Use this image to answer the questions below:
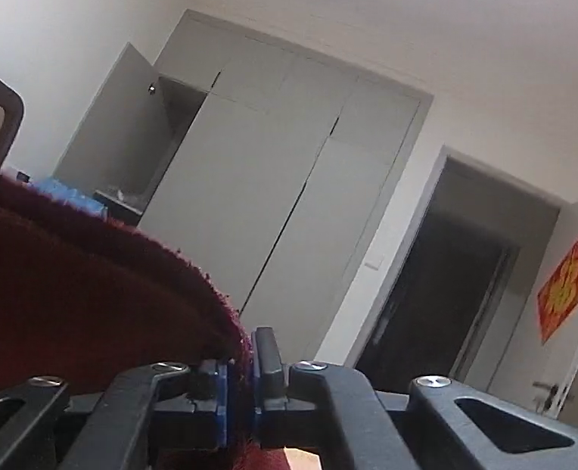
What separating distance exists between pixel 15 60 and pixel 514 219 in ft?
10.812

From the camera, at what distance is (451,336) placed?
14.527 ft

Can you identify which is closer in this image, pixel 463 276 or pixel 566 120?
pixel 566 120

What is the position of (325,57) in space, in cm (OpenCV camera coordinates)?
(24.6, -112.8, 353.2)

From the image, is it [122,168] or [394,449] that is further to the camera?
[122,168]

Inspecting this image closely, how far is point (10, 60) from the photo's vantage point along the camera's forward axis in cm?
249.7

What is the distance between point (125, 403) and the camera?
0.085 meters

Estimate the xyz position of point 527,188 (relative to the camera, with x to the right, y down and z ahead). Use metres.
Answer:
(1.434, -0.261, 3.201)

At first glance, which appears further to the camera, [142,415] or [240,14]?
[240,14]

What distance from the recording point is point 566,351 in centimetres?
232.1

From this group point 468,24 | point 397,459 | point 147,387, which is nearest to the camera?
point 397,459

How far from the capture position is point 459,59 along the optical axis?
10.570 feet

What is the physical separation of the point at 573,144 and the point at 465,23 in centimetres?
102.9

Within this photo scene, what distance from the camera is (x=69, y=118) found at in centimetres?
313.4

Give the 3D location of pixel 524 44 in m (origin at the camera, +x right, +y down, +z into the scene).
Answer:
(1.294, -1.008, 2.780)

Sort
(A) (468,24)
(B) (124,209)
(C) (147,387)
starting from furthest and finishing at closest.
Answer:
(B) (124,209) > (A) (468,24) > (C) (147,387)

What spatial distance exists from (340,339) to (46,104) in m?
2.096

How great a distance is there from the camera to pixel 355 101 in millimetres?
3443

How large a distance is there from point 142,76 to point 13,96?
1323 mm

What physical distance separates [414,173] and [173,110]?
1.782m

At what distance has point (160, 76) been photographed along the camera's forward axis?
3.729 meters

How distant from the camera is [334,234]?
328.7cm

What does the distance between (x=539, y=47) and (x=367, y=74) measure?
1136mm
